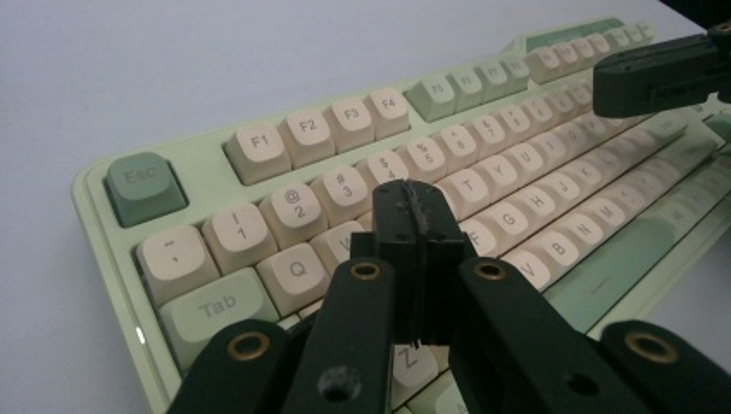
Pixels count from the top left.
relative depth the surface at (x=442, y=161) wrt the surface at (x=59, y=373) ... 3.8 cm
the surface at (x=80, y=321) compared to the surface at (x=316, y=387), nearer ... The surface at (x=316, y=387)
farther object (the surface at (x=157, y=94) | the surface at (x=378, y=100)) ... The surface at (x=157, y=94)
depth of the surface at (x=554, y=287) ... 13.5 cm
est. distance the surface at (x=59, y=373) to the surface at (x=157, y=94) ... 12.8 cm
